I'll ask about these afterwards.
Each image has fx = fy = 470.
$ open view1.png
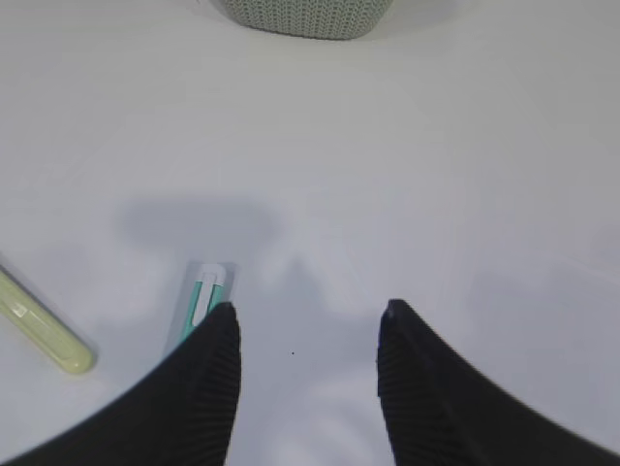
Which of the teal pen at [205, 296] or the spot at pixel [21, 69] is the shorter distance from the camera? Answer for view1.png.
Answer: The teal pen at [205, 296]
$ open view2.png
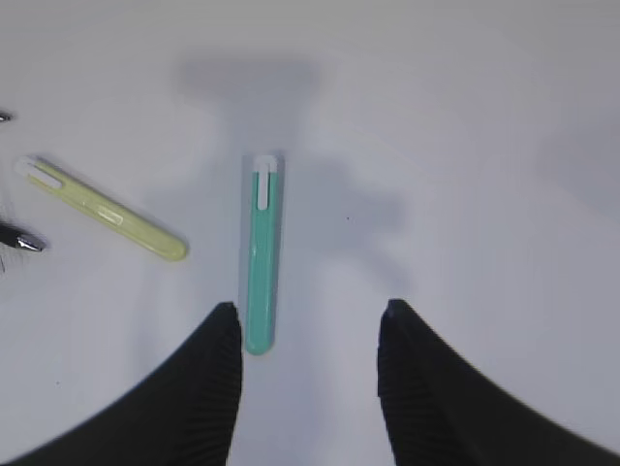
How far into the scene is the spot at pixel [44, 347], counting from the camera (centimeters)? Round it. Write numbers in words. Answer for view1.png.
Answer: Twenty-five centimetres
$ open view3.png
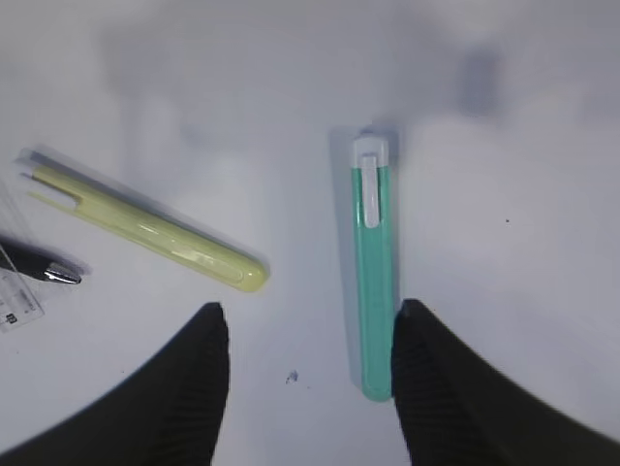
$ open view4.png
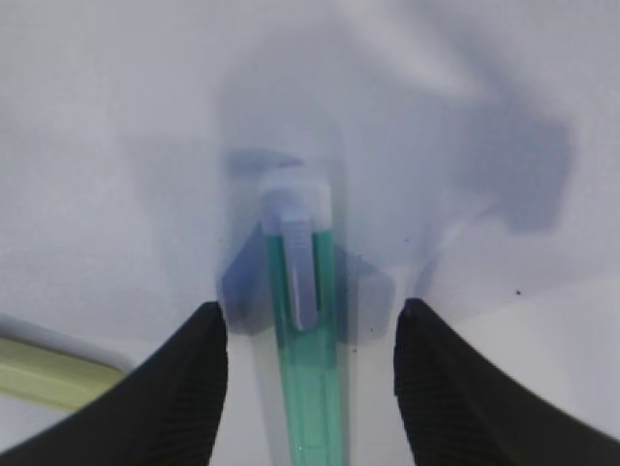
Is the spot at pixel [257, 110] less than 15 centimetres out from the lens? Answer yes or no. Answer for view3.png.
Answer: No
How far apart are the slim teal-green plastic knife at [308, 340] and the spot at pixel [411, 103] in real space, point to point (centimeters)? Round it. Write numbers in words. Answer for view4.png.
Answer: Six centimetres
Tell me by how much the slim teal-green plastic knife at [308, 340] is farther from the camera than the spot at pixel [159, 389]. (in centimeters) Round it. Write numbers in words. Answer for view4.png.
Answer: Four centimetres
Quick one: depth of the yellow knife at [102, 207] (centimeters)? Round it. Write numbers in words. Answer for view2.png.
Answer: Thirty-one centimetres
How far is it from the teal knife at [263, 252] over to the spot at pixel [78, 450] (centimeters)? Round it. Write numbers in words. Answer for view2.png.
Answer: Twenty-four centimetres
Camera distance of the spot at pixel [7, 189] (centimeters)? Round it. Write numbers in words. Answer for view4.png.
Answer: Eleven centimetres
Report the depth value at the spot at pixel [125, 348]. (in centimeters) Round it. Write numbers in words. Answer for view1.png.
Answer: Twenty-six centimetres
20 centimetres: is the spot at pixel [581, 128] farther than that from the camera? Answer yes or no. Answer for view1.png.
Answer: Yes
